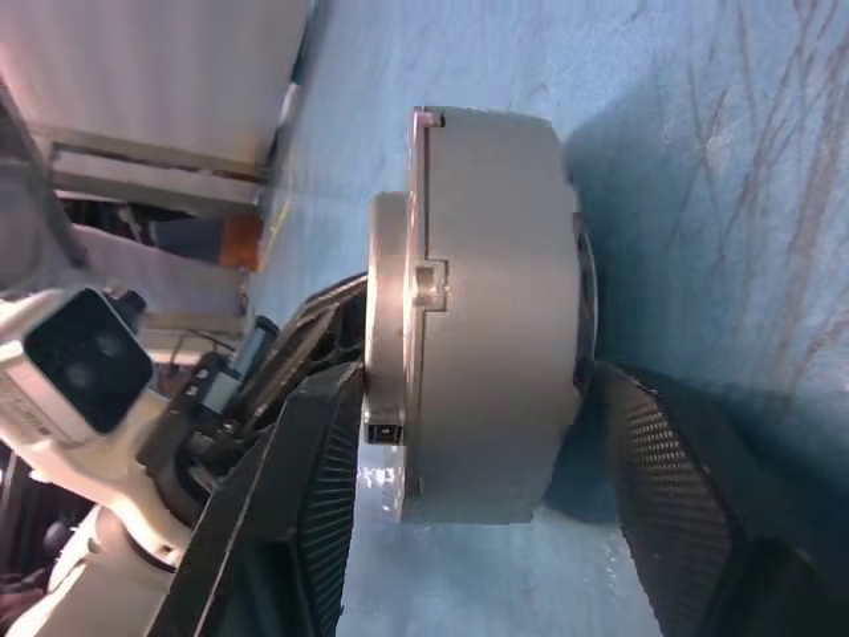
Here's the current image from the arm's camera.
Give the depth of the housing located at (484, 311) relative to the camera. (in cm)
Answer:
8.7 centimetres
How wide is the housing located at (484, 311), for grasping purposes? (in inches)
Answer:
1.6 inches
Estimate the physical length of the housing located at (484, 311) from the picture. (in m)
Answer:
0.084 metres
